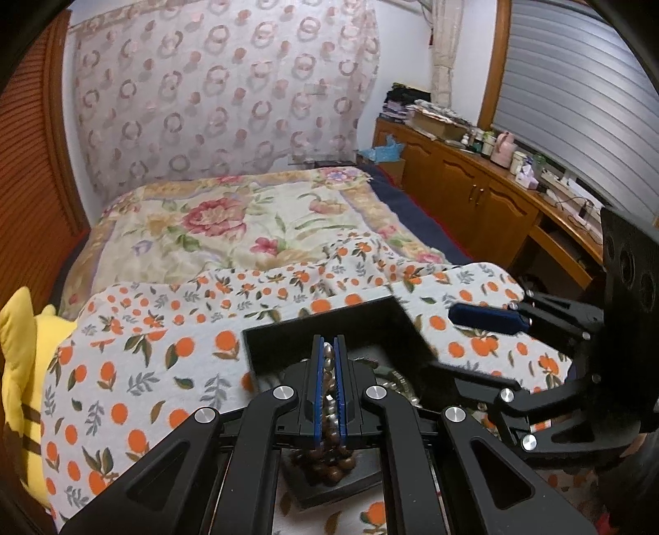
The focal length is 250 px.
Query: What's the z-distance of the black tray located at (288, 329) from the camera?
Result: 0.183 metres
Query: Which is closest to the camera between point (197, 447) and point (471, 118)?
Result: point (197, 447)
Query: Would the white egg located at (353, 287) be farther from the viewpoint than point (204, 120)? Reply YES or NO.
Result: not in frame
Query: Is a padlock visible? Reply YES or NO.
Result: NO
